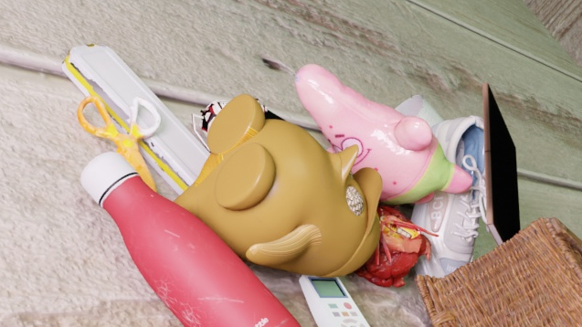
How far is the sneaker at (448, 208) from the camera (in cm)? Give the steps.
Edges: (458, 117), (442, 277)
True span across the line of sight ≈ 20.3 cm
Span in the image = √((458 - 442)² + (277 - 117)²) = 161 px
Focal length ≈ 840 px
Depth = focal length × true span / span in the image = 840 × 20.3 / 161 = 105.9 cm
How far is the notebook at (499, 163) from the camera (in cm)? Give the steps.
Edges: (492, 91), (496, 241)
True span across the line of sight ≈ 18.8 cm
Span in the image = √((496 - 492)² + (241 - 91)²) = 150 px
Depth = focal length × true span / span in the image = 840 × 18.8 / 150 = 105.3 cm
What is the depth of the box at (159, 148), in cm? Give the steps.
Edges: (74, 46), (196, 179)
True span across the line of sight ≈ 18.6 cm
Span in the image = √((196 - 74)² + (179 - 46)²) = 180 px
Depth = focal length × true span / span in the image = 840 × 18.6 / 180 = 86.8 cm
